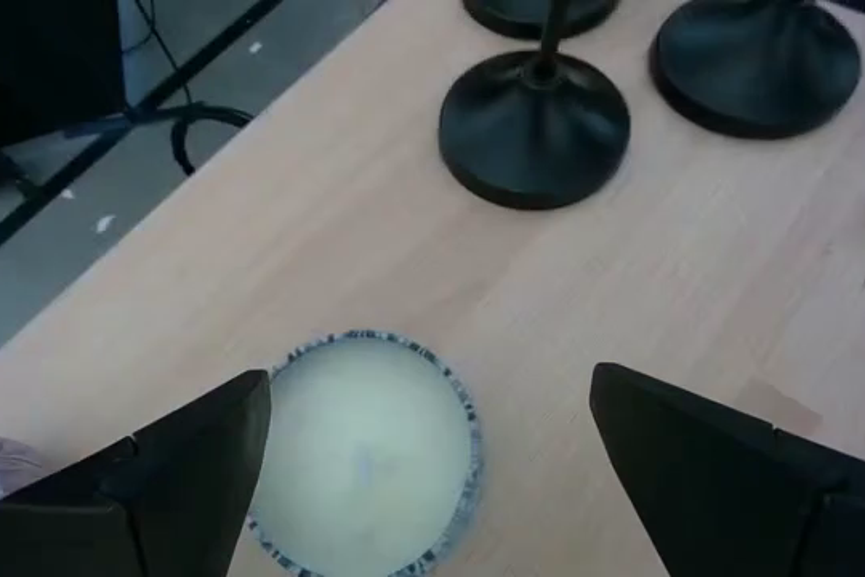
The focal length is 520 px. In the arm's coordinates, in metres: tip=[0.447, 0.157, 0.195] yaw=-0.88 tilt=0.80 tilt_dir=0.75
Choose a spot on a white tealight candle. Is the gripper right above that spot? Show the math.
White tealight candle: pixel (367, 452)
Going straight down, the gripper lands at: (424, 429)
Gap right in the image ≈ -0.014 m
Gap up in the image ≈ -0.011 m
Image right, in the arm's axes = (cos(yaw), sin(yaw)) = (cos(-0.88), sin(-0.88)) = (0.637, -0.771)
Image up, in the arm's axes = (-sin(yaw), cos(yaw)) = (0.771, 0.637)
Move = gap right × image right + gap up × image up = -0.014 × (0.637, -0.771) + (-0.011) × (0.771, 0.637) = (-0.017, 0.004) m
Goal = tip + move = (0.447, 0.157) + (-0.017, 0.004) = (0.430, 0.161) m
Length of the move = √((-0.017)² + 0.004²) = 0.017 m
Lined up (within 0.02 m)? 0.017 < 0.02, so yes
